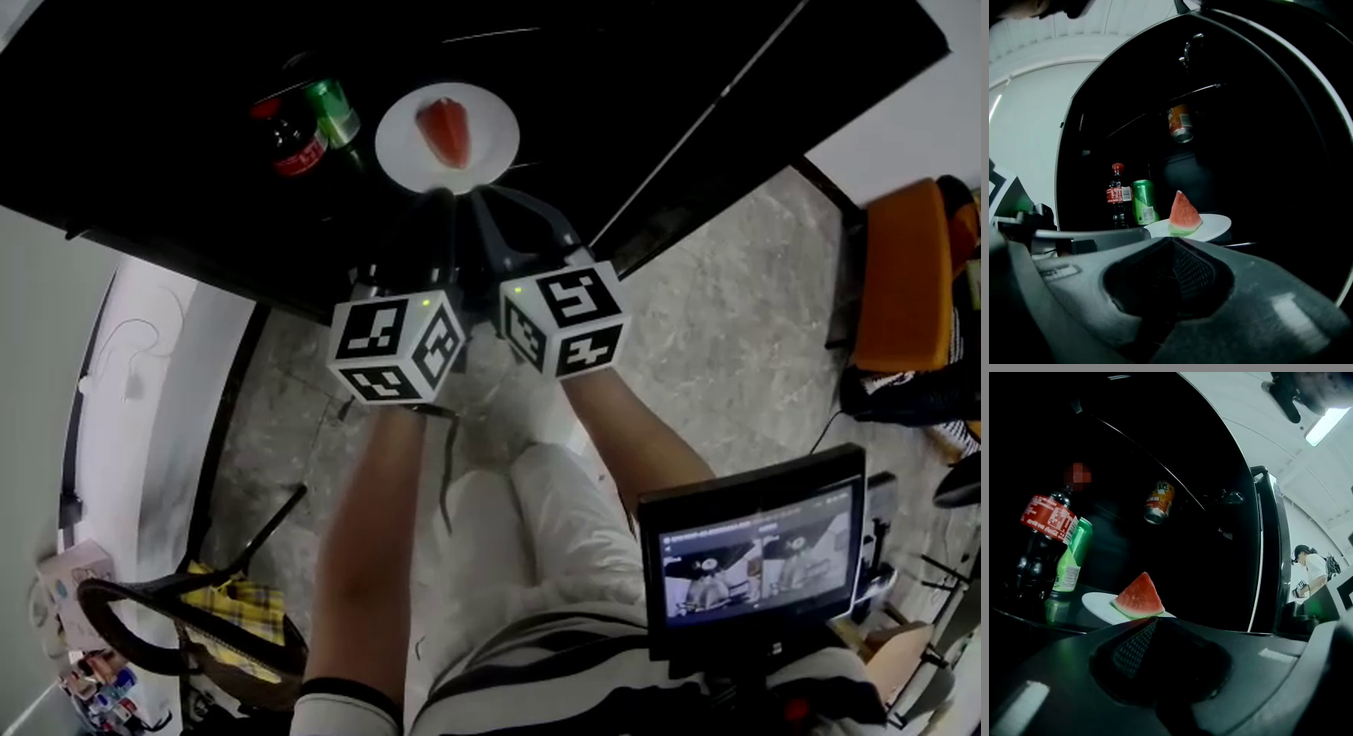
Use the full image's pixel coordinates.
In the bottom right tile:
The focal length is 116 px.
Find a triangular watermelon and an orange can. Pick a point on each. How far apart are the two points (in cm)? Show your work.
Triangular watermelon: pixel (1140, 598), depth ≈ 15.5 cm
Orange can: pixel (1160, 503), depth ≈ 24.3 cm
Offset across the image ≈ 18.1 cm
Depth offset = 24.3 - 15.5 = 8.8 cm
Total distance = √(offset across the image² + depth offset²) = √(18.1² + 8.8²) = 20.1 cm
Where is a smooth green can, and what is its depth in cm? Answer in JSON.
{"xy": [1072, 559], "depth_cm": 14.1}
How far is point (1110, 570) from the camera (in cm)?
32.2
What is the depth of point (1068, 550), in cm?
13.5
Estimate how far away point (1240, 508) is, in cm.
20.6
